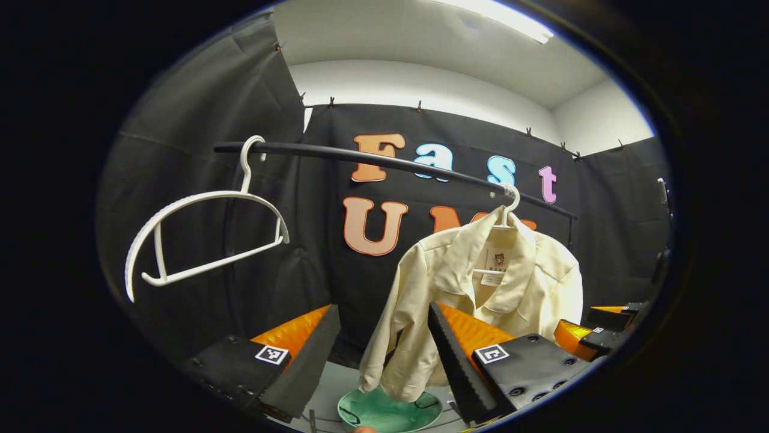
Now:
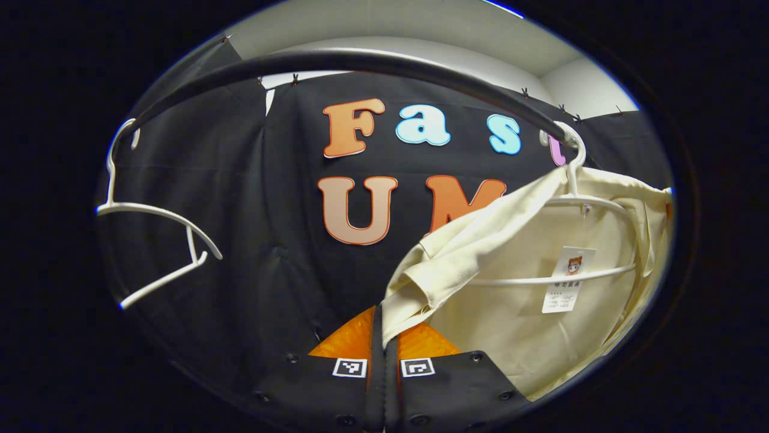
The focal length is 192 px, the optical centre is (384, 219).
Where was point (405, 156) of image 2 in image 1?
[416, 187]
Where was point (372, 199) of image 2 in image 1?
[386, 220]
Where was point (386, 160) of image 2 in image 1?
[400, 189]
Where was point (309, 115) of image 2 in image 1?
[341, 139]
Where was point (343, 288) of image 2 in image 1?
[349, 290]
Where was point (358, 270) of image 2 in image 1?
[365, 275]
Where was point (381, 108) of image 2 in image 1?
[402, 144]
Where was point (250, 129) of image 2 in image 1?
[291, 143]
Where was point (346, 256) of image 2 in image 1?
[358, 263]
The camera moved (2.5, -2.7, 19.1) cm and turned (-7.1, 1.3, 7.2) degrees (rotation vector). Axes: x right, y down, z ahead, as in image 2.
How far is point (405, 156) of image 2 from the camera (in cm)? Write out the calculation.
Match in image 1: (416, 187)
Lens distortion: too large to triangulate
Estimated depth ≈ 75.6 cm
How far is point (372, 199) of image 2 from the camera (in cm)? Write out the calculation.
Match in image 1: (386, 220)
Lens distortion: small
Without the rotation = (386, 220) rotated by (7.1, -1.3, -7.2) degrees = (380, 196)
Disparity in x = 380 - 372 = 8 px, too small to triangulate
Estimated depth ≈ 76.5 cm
